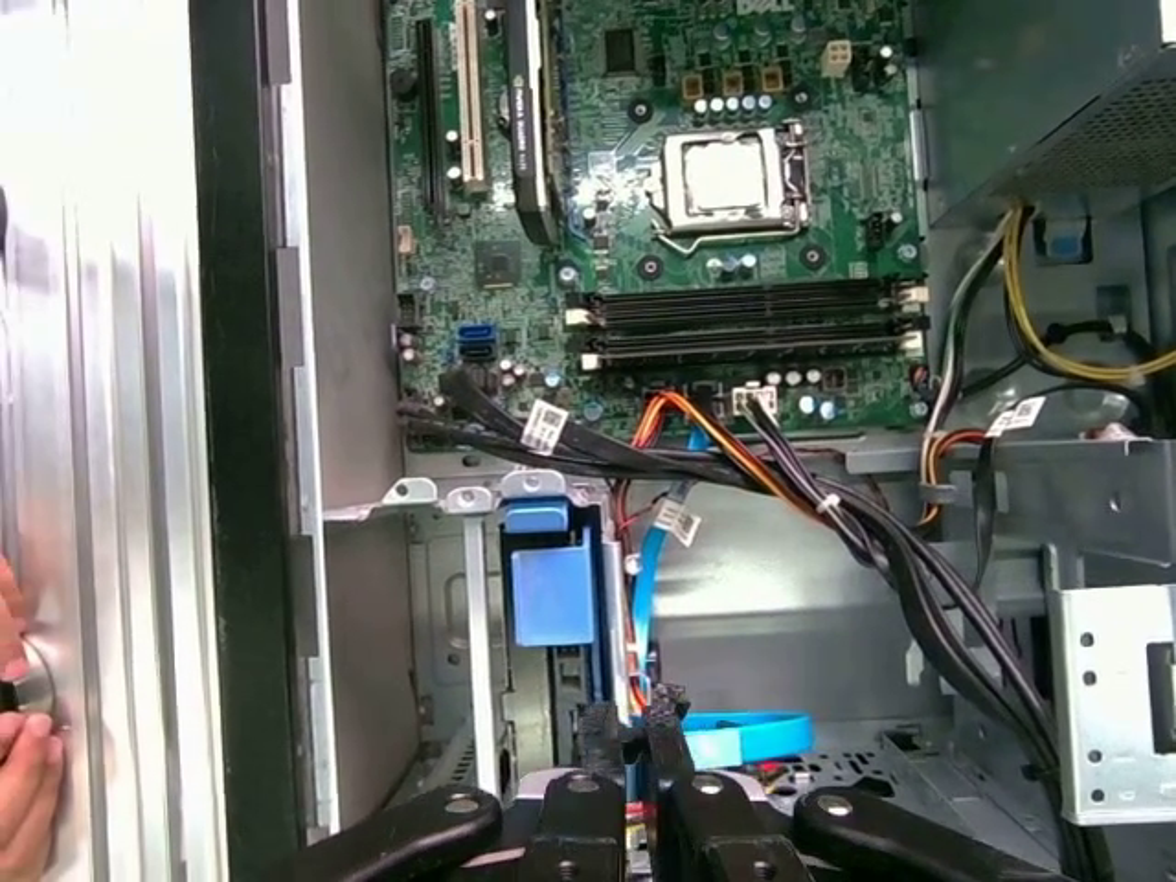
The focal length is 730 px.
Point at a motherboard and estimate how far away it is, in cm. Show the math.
Location: (655, 193)
Edges: (395, 218), (915, 218)
Size in pixels = 915 - 395 = 520 px
Physical size ≈ 24.2 cm
Depth = focal length × physical size / size in pixels = 730 × 24.2 / 520 = 34.0 cm
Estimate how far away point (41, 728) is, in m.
0.355
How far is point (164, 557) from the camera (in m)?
0.365
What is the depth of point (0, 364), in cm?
37.1
